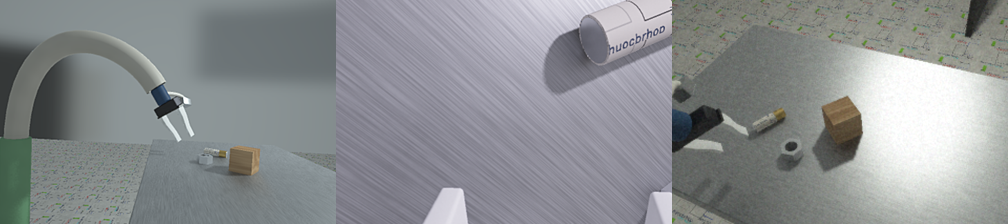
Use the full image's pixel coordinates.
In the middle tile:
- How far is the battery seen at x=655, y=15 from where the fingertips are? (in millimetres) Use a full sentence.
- The distance separating the battery seen at x=655, y=15 from the fingertips is 92 mm.
